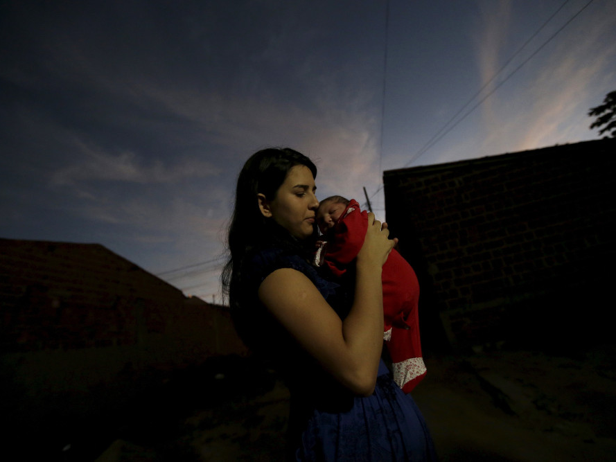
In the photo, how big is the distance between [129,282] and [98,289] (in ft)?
4.09

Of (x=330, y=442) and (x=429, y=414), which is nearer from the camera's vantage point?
(x=330, y=442)

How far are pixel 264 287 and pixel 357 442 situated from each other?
700 millimetres

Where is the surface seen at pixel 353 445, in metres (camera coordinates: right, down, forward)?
(0.17, 0.82, 1.02)

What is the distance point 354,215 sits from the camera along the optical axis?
148 cm

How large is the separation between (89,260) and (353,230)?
7.53m

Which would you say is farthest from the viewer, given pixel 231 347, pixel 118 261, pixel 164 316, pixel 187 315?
pixel 231 347

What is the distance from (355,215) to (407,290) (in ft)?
1.57

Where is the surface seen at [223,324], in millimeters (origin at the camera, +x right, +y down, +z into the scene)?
(-4877, 5413, 15461)

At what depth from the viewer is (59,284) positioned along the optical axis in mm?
5475

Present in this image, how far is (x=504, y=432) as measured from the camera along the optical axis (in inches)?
133

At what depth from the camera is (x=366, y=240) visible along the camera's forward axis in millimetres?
1167

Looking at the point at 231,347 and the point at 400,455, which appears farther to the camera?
the point at 231,347

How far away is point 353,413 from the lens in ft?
3.50

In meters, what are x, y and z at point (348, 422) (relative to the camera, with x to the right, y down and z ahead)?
(0.16, 0.75, 1.04)

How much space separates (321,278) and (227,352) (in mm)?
16384

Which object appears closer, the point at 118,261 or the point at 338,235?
the point at 338,235

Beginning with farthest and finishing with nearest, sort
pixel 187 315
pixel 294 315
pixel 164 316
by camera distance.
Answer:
pixel 187 315 > pixel 164 316 > pixel 294 315

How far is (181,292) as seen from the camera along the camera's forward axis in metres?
10.9

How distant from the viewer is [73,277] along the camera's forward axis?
19.2 ft

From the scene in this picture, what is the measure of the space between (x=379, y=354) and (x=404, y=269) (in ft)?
2.03

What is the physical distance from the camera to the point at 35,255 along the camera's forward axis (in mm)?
5210

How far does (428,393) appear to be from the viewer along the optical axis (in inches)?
175
